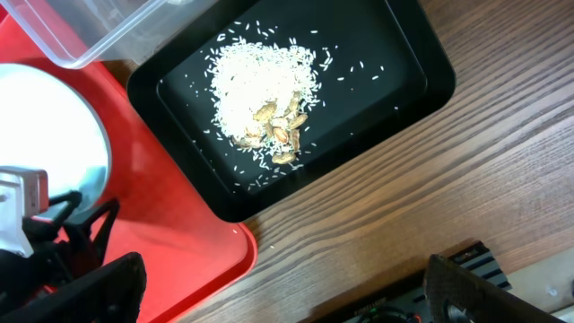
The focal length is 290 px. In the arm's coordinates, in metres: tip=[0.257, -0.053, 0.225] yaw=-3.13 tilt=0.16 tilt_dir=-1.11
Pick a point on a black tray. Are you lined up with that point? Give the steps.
Black tray: at (379, 32)
Spot straight below the gripper: (300, 133)
Error right in the image: about 0.075 m
Error up in the image: about 0.102 m
Image right, in the arm's axes = (cos(yaw), sin(yaw)) = (cos(-3.13), sin(-3.13)) = (-1.000, -0.012)
Image up, in the arm's axes = (-sin(yaw), cos(yaw)) = (0.012, -1.000)
Move = error right * image right + error up * image up = 0.075 * (-1.000, -0.012) + 0.102 * (0.012, -1.000) = (-0.074, -0.103) m
Target = tip + move = (0.257, -0.053) + (-0.074, -0.103) = (0.183, -0.156) m
Length of the move = sqrt((-0.074)^2 + (-0.103)^2) = 0.127 m
Lined up (within 0.02 m)? 0.127 >= 0.02, so no
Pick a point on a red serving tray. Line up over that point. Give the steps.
Red serving tray: at (198, 249)
Spot straight below the gripper: (300, 133)
Error right in the image: about -0.129 m
Error up in the image: about -0.157 m
Image right, in the arm's axes = (cos(yaw), sin(yaw)) = (cos(-3.13), sin(-3.13)) = (-1.000, -0.012)
Image up, in the arm's axes = (-sin(yaw), cos(yaw)) = (0.012, -1.000)
Move = error right * image right + error up * image up = -0.129 * (-1.000, -0.012) + (-0.157) * (0.012, -1.000) = (0.127, 0.159) m
Target = tip + move = (0.257, -0.053) + (0.127, 0.159) = (0.384, 0.106) m
Length of the move = sqrt(0.127^2 + 0.159^2) = 0.203 m
Lined up already (within 0.02 m)? 0.203 >= 0.02, so no
